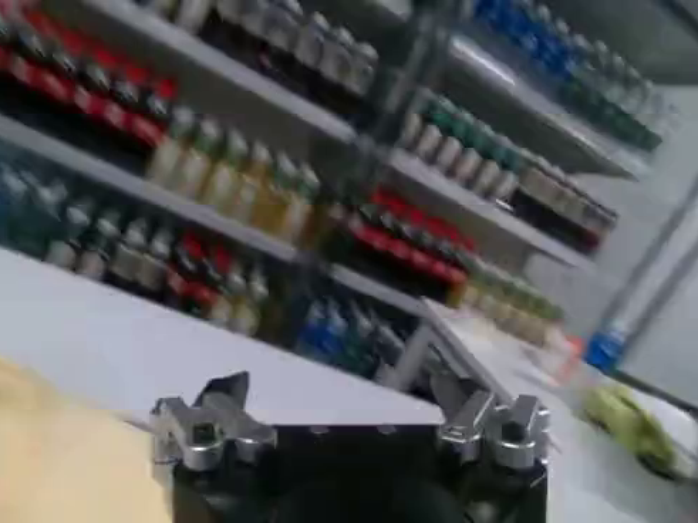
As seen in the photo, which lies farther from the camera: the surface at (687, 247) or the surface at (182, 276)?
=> the surface at (687, 247)
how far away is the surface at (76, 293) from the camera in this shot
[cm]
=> 43 centimetres
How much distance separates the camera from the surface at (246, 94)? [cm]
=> 144 centimetres
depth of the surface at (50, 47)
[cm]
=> 102 centimetres
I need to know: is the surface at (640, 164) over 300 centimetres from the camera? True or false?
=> false
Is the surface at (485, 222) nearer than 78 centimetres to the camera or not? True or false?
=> false
